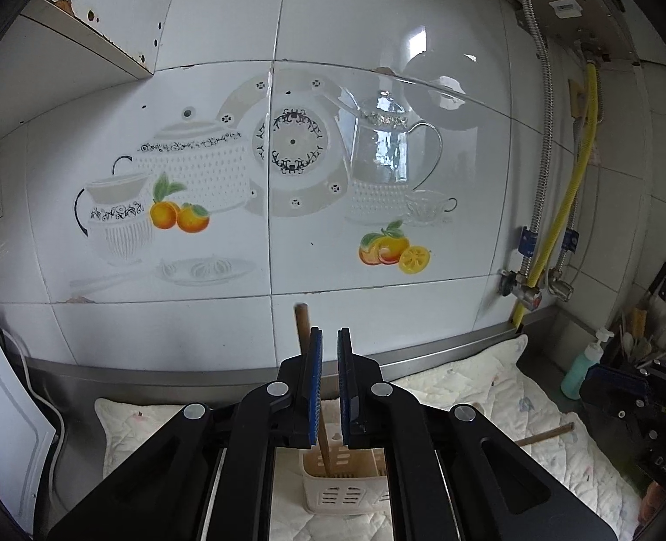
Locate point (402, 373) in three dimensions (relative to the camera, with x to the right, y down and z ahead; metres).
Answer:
(0.104, 0.155, 0.376)

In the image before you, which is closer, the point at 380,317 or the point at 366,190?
the point at 366,190

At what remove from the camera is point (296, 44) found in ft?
0.647

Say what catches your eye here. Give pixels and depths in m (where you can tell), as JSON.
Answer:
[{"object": "tiled wall", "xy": [285, 182], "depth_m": 0.254}, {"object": "cream plastic utensil holder", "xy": [344, 494], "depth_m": 0.198}, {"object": "brown chopstick", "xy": [303, 330]}, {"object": "quilted mat", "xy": [481, 396], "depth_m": 0.411}]

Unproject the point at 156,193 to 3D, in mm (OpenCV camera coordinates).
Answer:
(-175, -77, 220)

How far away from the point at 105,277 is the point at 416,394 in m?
0.472

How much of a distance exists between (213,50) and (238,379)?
379mm

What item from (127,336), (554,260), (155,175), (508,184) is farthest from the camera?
(554,260)

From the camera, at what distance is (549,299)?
1.579 feet

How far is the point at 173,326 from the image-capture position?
0.918 ft

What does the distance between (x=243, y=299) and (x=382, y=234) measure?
0.572 feet

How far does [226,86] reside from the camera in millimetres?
199

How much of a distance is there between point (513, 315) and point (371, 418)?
1.718 feet

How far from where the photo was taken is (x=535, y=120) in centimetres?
29.9

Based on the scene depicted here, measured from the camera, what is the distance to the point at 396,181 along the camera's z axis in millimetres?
284

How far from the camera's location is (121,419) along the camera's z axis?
0.260 meters

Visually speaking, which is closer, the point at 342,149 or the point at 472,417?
the point at 472,417

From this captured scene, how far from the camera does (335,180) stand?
0.267m
